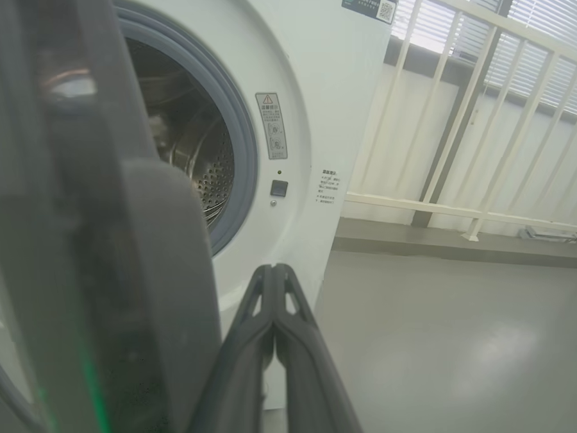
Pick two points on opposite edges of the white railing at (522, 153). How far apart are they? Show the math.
Physical span ≈ 83.2 cm
Edge pixels: (497, 221), (564, 46)
Apparent span = √((564 − 497)² + (221 − 46)²) = 187 px
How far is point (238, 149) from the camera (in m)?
0.41
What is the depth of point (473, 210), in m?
1.66
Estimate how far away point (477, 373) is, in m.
0.88
